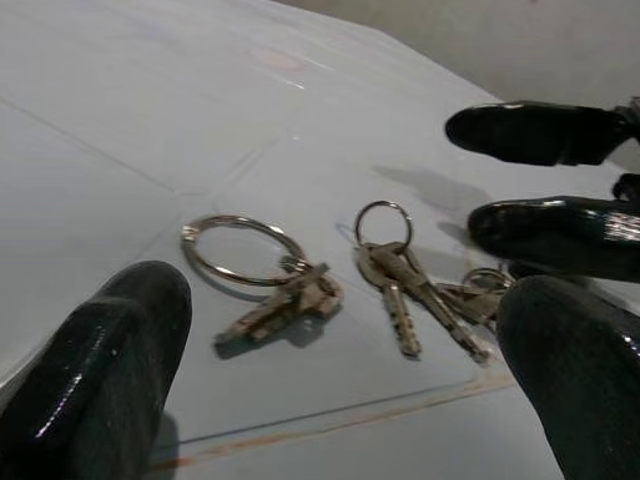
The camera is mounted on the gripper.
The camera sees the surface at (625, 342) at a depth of 7.1 centimeters.
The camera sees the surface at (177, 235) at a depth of 17.1 centimeters.
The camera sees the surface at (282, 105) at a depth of 33.7 centimeters.
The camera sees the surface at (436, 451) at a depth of 12.9 centimeters.
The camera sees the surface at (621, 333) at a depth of 7.3 centimeters.
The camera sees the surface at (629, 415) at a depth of 6.7 centimeters.
